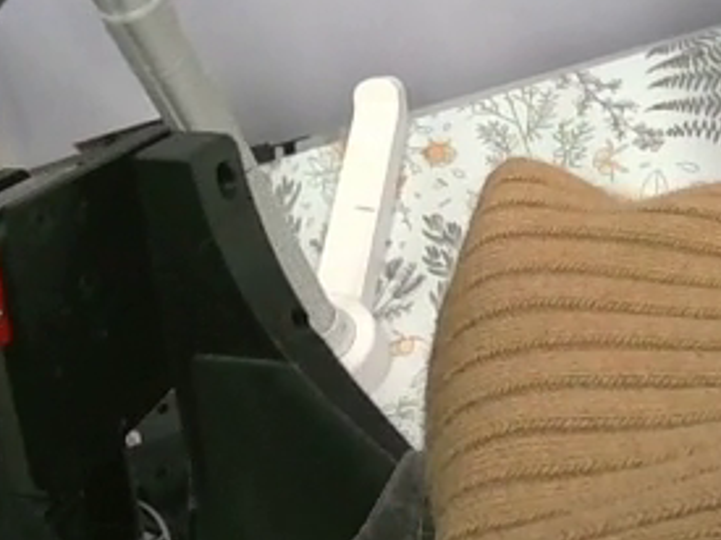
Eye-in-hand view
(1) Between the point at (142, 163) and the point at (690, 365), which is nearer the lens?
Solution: In the depth comparison of the point at (690, 365) and the point at (142, 163), the closer one is the point at (690, 365).
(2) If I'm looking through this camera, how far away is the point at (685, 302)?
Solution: The z-distance from the camera to the point at (685, 302) is 4.6 inches.
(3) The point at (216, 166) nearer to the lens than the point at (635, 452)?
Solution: no
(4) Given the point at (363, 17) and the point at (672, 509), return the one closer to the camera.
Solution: Looking at the point at (363, 17) and the point at (672, 509), what sits nearer the lens is the point at (672, 509).
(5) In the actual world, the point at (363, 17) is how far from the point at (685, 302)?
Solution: distance from the point at (363, 17) to the point at (685, 302) is roughly 21.5 inches
